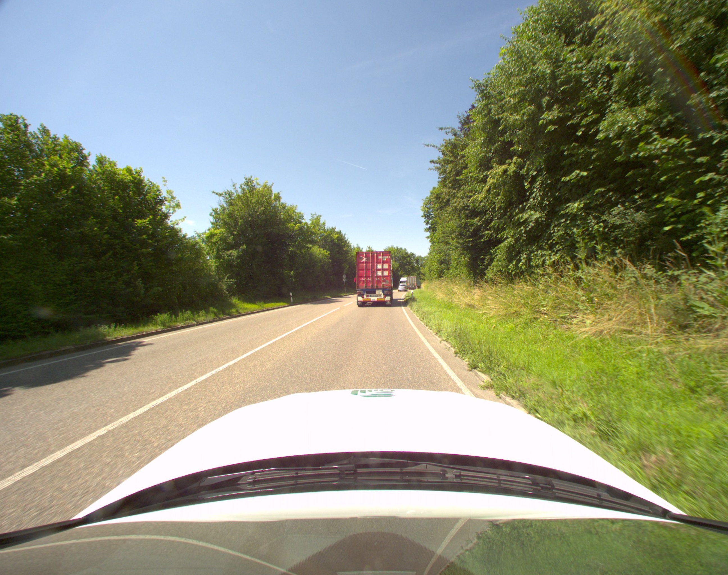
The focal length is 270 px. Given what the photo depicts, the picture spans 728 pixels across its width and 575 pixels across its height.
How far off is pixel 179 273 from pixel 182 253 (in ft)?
3.90

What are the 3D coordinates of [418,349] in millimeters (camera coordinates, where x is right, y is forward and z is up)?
(1116, 6090, -1409)

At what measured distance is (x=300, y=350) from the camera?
6125 millimetres

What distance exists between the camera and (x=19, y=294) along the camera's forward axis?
8.16 metres

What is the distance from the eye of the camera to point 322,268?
146 feet

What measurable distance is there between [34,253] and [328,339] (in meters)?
10.2

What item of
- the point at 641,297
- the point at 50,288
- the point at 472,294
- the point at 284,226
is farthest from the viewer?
the point at 284,226

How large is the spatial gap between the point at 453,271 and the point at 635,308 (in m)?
18.0

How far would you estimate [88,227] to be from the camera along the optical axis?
10.5 metres

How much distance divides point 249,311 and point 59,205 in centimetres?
842

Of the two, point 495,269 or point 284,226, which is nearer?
point 495,269

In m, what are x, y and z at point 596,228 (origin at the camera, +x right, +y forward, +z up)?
(5.31, 6.37, 1.33)

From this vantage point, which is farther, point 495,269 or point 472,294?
point 472,294

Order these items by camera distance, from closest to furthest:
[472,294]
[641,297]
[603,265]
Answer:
[641,297] < [603,265] < [472,294]

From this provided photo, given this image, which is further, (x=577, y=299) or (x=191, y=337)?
(x=191, y=337)

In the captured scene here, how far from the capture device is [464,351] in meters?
5.29

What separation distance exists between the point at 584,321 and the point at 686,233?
2133mm

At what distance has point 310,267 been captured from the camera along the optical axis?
129 feet

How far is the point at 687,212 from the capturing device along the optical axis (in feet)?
15.3

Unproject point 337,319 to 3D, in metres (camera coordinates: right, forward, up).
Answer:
(-1.30, 11.19, -1.37)

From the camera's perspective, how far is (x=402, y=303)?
63.2 feet

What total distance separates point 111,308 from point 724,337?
53.5 ft

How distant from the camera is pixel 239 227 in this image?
2313 centimetres
